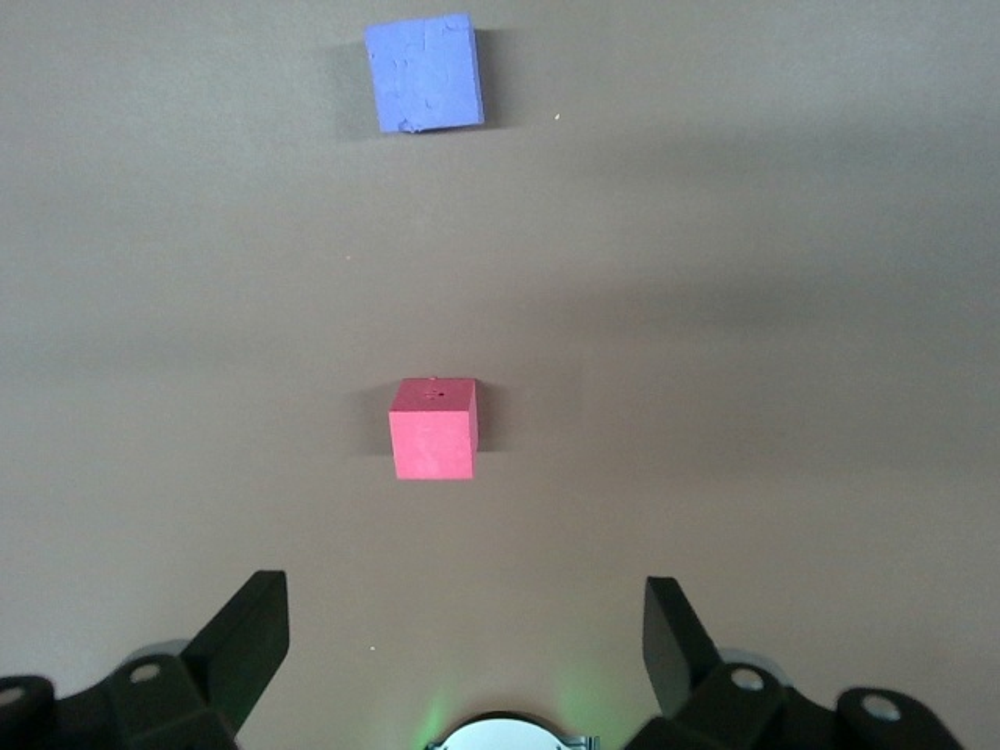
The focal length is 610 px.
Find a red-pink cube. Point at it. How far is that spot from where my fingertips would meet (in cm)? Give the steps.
Where the fingertips would meet: pixel (466, 610), depth ~ 16.4 cm
Red-pink cube: pixel (432, 414), depth ~ 44.9 cm
Forward = object depth - fingertip depth = 44.9 - 16.4 = 28.5 cm
Right of the fingertips ~ -4.4 cm
Down from the fingertips ~ -3.8 cm
Straight-line distance = sqrt(forward**2 + right**2 + down**2) = sqrt(28.5**2 + (-4.4)**2 + (-3.8)**2) = 29.1 cm
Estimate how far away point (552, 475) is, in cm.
53.3
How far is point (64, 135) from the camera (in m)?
0.427
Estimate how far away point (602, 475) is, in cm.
53.2
